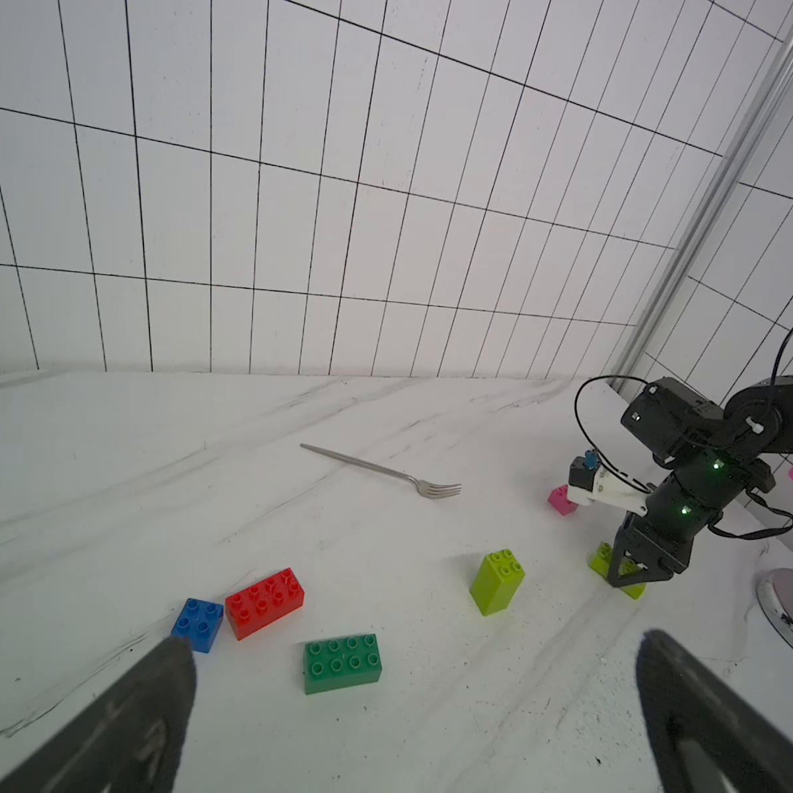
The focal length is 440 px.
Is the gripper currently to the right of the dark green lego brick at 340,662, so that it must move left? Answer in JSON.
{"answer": true}
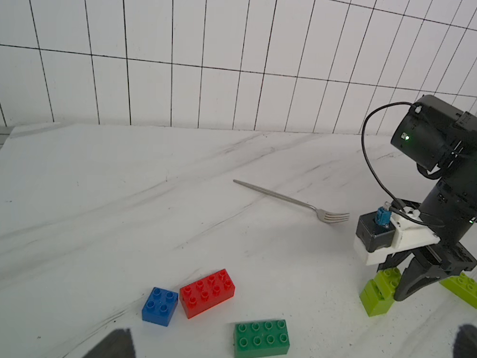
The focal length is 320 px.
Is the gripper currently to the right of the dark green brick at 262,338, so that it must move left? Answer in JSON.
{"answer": true}
